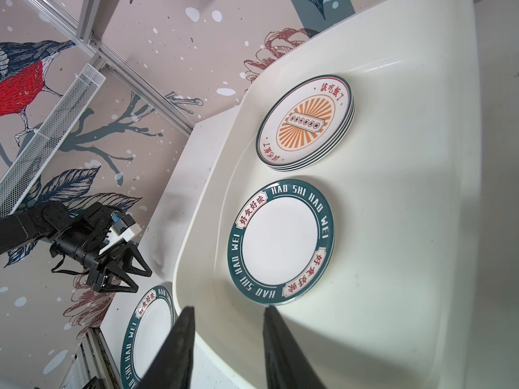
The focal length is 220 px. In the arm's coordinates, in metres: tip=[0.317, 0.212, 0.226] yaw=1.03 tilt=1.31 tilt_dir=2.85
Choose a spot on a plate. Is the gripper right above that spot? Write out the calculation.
Plate: pixel (280, 242)
Spot straight below the gripper: (372, 364)
Error right in the picture: about -0.068 m
Error up in the picture: about 0.148 m
Picture right, in the arm's axes = (cos(yaw), sin(yaw)) = (cos(1.03), sin(1.03)) = (0.515, 0.857)
Picture up, in the arm's axes = (-sin(yaw), cos(yaw)) = (-0.857, 0.515)
Move = error right * picture right + error up * picture up = -0.068 * (0.515, 0.857) + 0.148 * (-0.857, 0.515) = (-0.162, 0.018) m
Goal = tip + move = (0.317, 0.212) + (-0.162, 0.018) = (0.155, 0.230) m
Distance to move = sqrt((-0.162)^2 + 0.018^2) = 0.163 m
Lined up (within 0.02 m)? 0.163 >= 0.02, so no
